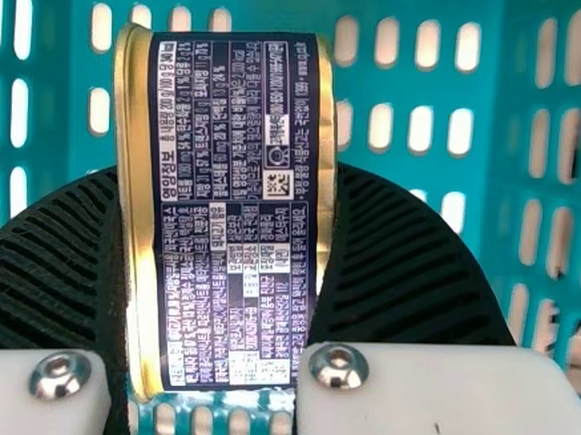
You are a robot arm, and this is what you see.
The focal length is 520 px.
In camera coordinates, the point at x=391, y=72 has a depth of 9 in.
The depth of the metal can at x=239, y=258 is 5 in.
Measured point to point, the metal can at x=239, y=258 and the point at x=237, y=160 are 1 in apart.
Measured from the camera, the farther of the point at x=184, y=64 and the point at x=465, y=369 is the point at x=184, y=64.
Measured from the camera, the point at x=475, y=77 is 9 in away.
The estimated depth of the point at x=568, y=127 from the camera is 7 in.
